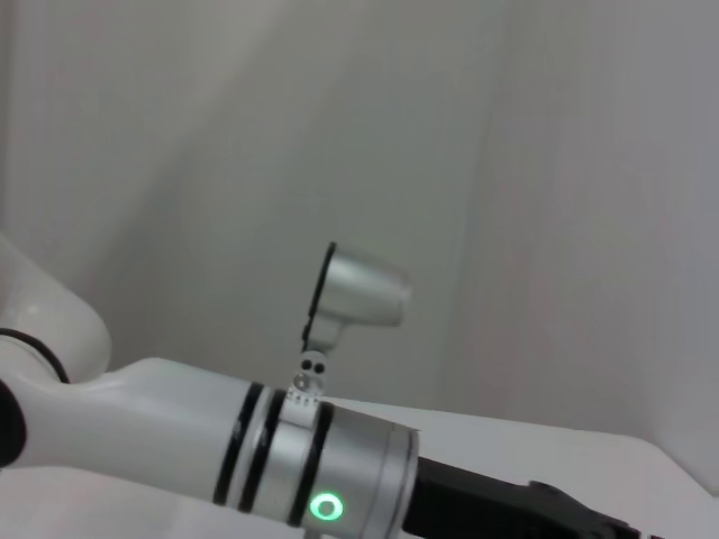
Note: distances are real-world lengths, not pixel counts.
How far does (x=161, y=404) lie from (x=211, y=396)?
0.018 metres

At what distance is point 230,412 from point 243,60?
973 millimetres

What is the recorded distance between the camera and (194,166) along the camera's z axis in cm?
115.7

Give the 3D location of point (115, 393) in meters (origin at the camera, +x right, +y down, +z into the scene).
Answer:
(-0.091, 0.044, 0.247)

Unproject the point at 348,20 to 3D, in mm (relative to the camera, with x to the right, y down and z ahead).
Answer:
(-30, -412, 1126)

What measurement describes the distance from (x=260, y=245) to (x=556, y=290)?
0.519m

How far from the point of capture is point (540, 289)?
3.297ft

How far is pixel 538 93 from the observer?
1066mm

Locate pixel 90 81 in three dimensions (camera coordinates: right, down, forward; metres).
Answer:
(-0.446, -0.307, 1.108)

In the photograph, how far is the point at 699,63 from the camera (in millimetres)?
725

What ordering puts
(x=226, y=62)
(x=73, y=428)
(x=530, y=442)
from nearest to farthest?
(x=73, y=428) < (x=530, y=442) < (x=226, y=62)

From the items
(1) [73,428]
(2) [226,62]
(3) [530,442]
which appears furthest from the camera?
(2) [226,62]

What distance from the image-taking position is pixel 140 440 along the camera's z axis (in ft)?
0.799

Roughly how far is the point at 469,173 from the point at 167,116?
0.523 m

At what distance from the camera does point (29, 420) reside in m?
0.242

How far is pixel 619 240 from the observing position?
2.725 feet

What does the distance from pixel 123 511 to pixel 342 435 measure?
337 mm

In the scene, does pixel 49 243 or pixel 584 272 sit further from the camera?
pixel 49 243

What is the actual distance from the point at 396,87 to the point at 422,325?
43.1cm

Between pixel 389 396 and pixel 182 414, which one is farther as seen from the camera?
pixel 389 396

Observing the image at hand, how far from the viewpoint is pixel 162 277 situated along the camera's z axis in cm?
119.6

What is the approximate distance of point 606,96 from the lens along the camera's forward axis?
888 mm

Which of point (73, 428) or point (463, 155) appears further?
point (463, 155)
